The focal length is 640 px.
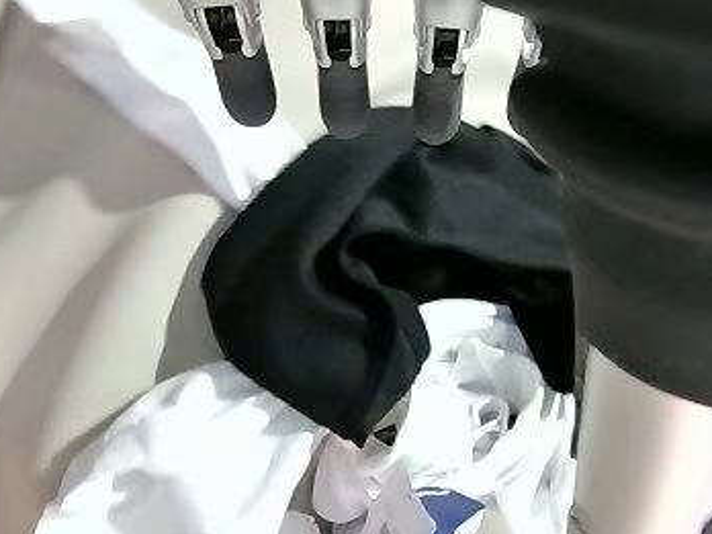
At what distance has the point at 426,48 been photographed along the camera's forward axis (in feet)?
0.539

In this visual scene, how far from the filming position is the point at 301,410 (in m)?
0.343

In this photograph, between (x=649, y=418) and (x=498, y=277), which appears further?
(x=498, y=277)

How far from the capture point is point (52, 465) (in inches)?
14.50

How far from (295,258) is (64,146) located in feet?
0.538

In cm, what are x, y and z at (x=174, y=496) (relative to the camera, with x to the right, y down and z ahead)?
(-9.7, 12.5, 35.8)

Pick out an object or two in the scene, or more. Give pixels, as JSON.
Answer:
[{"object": "dark garment", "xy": [385, 271]}]

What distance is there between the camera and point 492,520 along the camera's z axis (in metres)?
0.374

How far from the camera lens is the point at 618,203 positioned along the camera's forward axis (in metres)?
0.056

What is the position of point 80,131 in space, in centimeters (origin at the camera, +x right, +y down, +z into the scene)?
(-16.0, -8.0, 38.6)

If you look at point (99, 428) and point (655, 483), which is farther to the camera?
point (99, 428)

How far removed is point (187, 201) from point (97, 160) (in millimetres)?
60

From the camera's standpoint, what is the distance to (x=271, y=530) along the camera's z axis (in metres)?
0.364

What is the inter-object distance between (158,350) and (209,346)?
0.029m

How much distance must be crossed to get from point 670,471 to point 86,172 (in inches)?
14.69

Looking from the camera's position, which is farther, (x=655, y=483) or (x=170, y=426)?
(x=170, y=426)

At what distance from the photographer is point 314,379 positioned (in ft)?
1.115

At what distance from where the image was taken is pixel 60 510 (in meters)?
0.351
